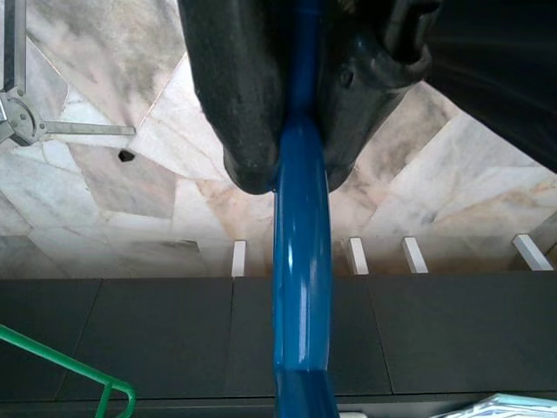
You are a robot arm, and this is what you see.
[request] Pixel <518, 286> is it farther from camera than pixel <489, 240>?
[reply] no
[request] Work out how far pixel <376, 293> is from the camera's viewpoint. A rough figure will do.
[reply] roughly 37 inches
[request] Distance of pixel <36, 225> from camera < 30 inches?
[reply] no
[request] In this image, which is closer: pixel <380, 193> or pixel <214, 247>?
[reply] pixel <380, 193>
[request] does pixel <309, 256> sit further than 4.7 inches away from the lens
[reply] no
[request] Taking depth into account, what's the distance between pixel <36, 225> and pixel <489, 240>? A rough figure will do.
[reply] roughly 61 inches
